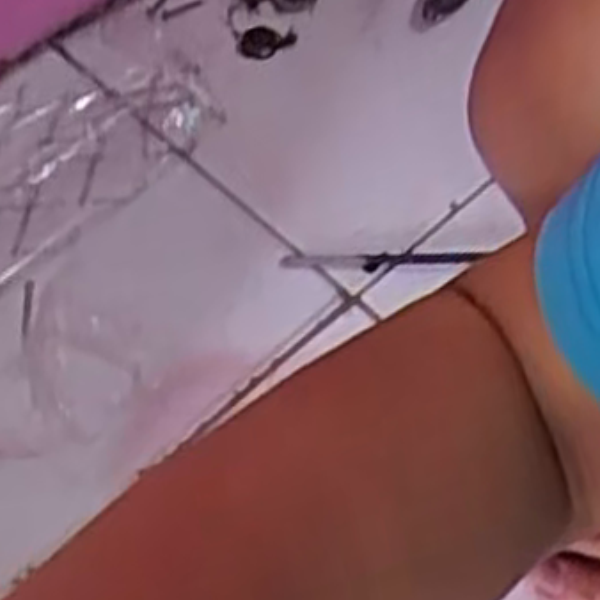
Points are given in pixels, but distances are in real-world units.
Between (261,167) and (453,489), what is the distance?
54.0 cm

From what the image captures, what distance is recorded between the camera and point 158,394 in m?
0.771

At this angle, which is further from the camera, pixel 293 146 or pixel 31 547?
pixel 293 146

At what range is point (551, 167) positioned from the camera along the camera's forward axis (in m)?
0.458

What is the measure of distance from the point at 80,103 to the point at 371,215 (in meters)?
0.196

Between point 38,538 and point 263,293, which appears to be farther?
point 263,293

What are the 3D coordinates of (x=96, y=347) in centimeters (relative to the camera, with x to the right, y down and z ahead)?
(-11.9, 2.8, 78.6)

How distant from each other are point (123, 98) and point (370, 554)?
1.943 ft

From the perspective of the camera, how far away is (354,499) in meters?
0.322

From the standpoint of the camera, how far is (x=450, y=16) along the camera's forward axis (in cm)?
92.7

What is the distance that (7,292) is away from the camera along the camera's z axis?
0.802 meters

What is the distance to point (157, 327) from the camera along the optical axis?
79.7cm

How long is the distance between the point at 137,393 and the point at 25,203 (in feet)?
0.485

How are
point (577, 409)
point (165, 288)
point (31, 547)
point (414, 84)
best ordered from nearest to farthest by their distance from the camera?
point (577, 409)
point (31, 547)
point (165, 288)
point (414, 84)

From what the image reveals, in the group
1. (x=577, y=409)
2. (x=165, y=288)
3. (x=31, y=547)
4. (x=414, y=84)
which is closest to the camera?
(x=577, y=409)

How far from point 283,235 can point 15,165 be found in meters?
0.170

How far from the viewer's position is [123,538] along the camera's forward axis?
30.2 cm

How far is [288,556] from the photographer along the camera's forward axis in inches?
11.99

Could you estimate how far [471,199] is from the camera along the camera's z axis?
0.849 meters

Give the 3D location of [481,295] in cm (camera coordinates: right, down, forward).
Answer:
(5.2, -0.1, 38.2)

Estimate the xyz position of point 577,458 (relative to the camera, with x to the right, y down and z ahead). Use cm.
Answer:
(8.0, 4.6, 38.1)

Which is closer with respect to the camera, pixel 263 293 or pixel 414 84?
pixel 263 293

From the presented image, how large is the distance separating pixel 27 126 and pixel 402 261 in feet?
0.815
